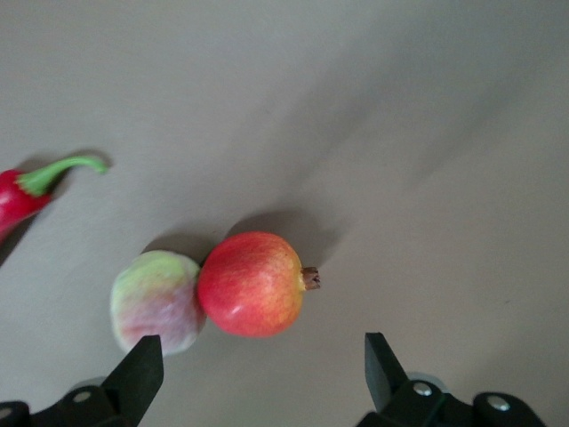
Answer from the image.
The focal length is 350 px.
Operator: Hey, is the hand aimed at the pomegranate to within about 3 cm? Yes or no?
Robot: Yes.
Operator: find the forward offset of the pomegranate from the fingertips along the gripper's axis
Answer in centimeters.
Robot: 5.3 cm.
